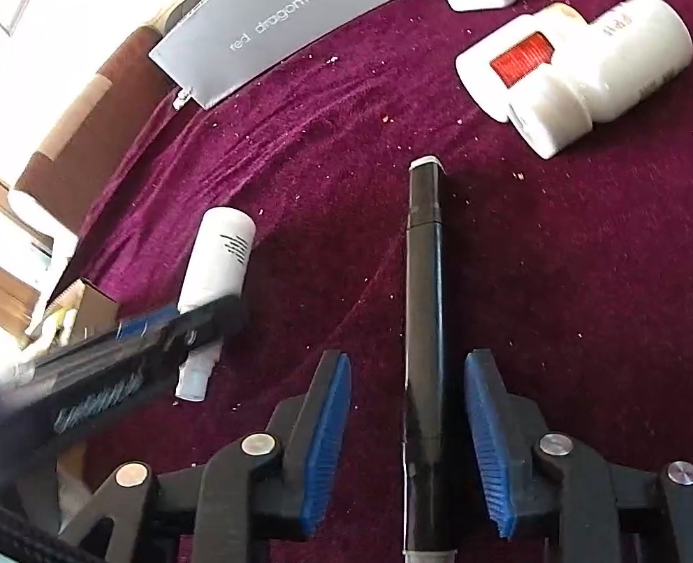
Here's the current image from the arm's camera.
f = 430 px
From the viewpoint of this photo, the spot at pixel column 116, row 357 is 0.120 meters away.
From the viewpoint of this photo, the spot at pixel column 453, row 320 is 0.136 meters away.
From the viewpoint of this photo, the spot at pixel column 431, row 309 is 0.132 meters away.
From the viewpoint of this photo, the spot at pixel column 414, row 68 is 0.227 meters away.
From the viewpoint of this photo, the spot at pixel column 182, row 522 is 0.069 meters away.
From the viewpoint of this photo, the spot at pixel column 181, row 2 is 1.366 meters away.
